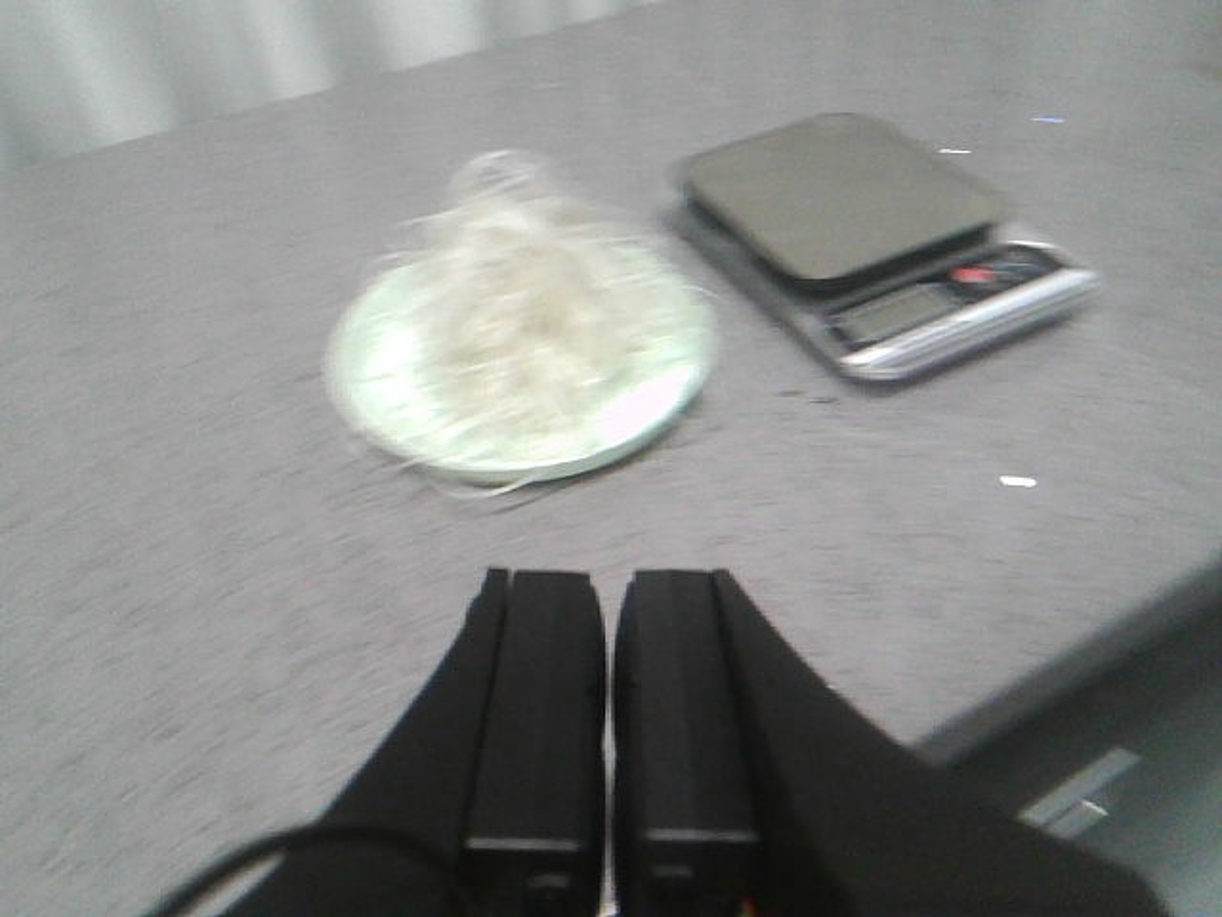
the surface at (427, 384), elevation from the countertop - 3 cm
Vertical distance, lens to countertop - 30 cm
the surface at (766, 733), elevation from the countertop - 23 cm
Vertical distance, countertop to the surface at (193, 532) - 0 cm
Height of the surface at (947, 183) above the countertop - 4 cm
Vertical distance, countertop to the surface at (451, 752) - 23 cm
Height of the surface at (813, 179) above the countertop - 4 cm
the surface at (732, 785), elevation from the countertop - 22 cm
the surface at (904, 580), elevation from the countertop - 0 cm
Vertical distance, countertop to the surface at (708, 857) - 22 cm
